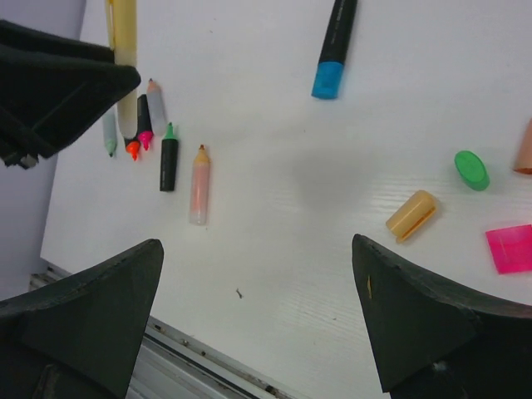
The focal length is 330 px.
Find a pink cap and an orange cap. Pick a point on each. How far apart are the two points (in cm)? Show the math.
Pink cap: pixel (510, 244), depth ≈ 21.7 cm
Orange cap: pixel (134, 145), depth ≈ 51.4 cm
Difference across the image ≈ 39.0 cm
Depth difference = 51.4 − 21.7 = 29.7 cm
Straight-line distance = √(difference across the image² + depth difference²) = √(39.0² + 29.7²) = 49.0 cm
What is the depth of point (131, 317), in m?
0.115
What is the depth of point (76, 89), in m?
0.217
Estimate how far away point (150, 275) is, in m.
0.132
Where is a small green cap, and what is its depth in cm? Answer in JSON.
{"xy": [471, 169], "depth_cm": 22.1}
